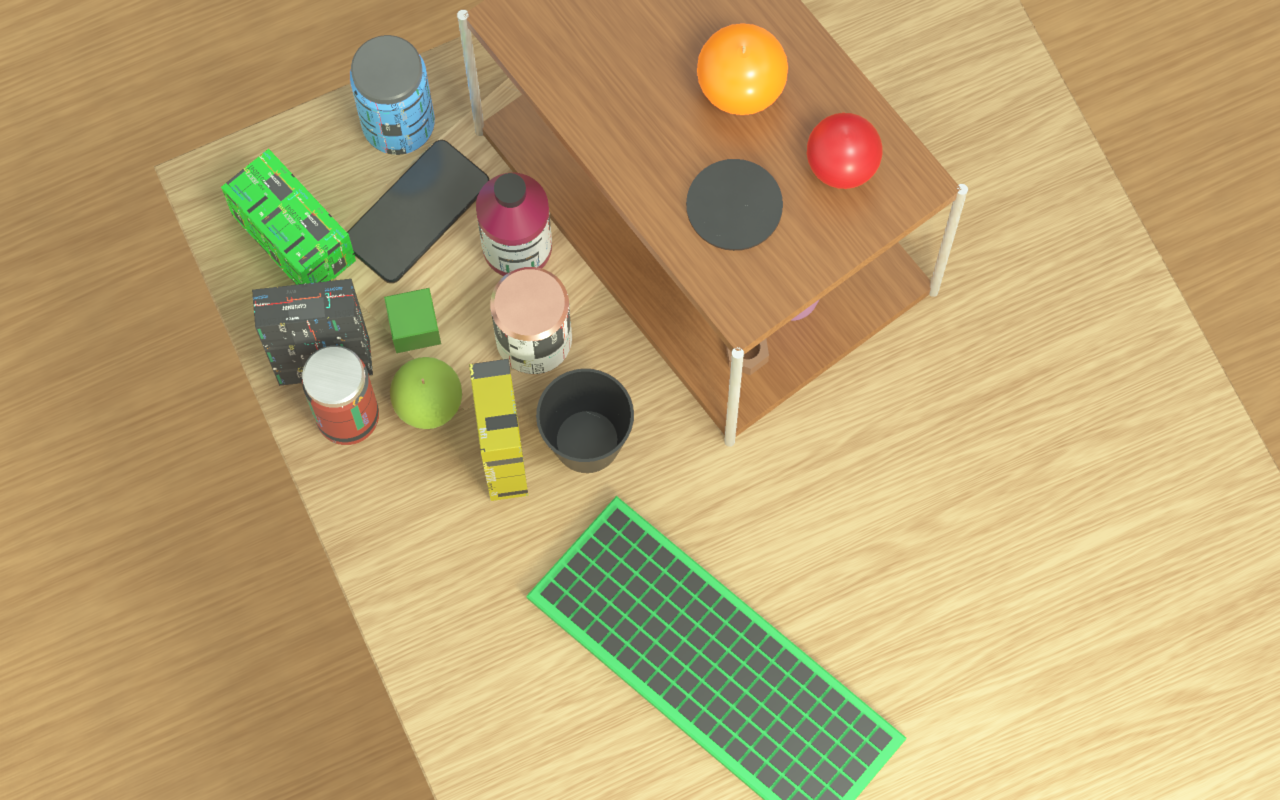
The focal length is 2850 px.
Estimate the camera's range to the cup located at (585, 418).
Answer:
275cm
which of the box located at (498, 429) and point (261, 790) does the camera see from farther away
Answer:
point (261, 790)
What distance is the jar located at (340, 395) from the camera at?
Answer:
262cm
So how far away from us is the ball located at (844, 150) in this picture?
Answer:
247cm
Which of these is closer to the viewer: point (747, 642) or point (1131, 61)?
Answer:
point (747, 642)
Can you tell how far point (813, 737) is from the camera?
Answer:
265cm
